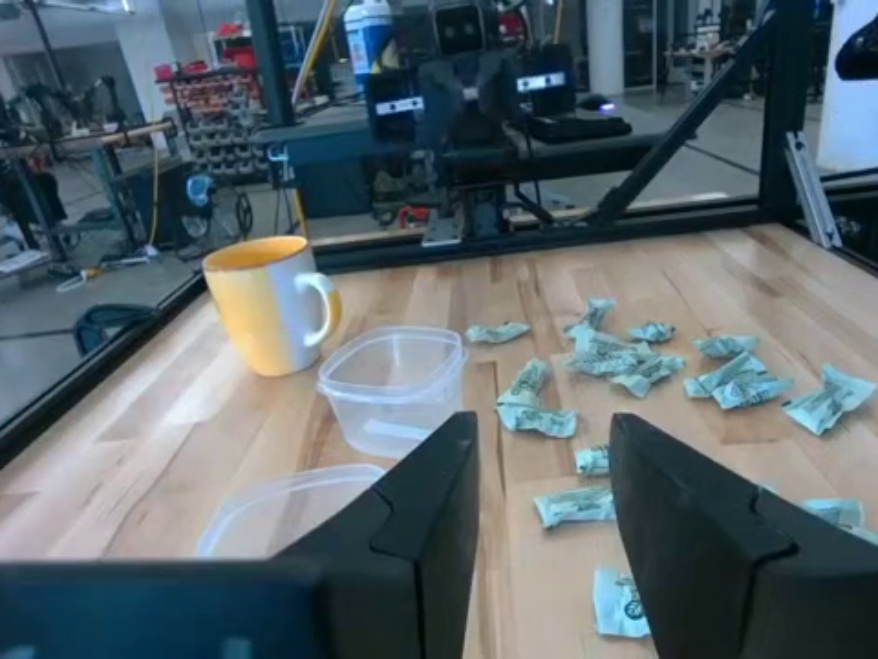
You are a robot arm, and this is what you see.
Q: To approach the green-and-white packet at [582, 504] from the side away from the cup, do I come in from the right or left, in the camera view?
A: right
Q: Measured horizontally, which is nearer the right border of the photo: the cup or the green-and-white packet at [582, 504]?
A: the green-and-white packet
